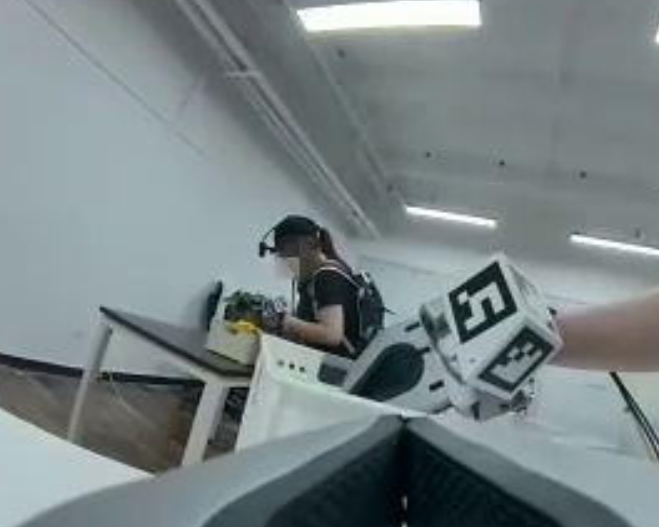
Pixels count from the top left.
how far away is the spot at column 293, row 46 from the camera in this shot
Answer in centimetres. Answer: about 344 cm
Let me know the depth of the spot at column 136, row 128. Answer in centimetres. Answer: about 278 cm
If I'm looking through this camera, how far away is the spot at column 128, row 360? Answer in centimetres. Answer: about 316 cm
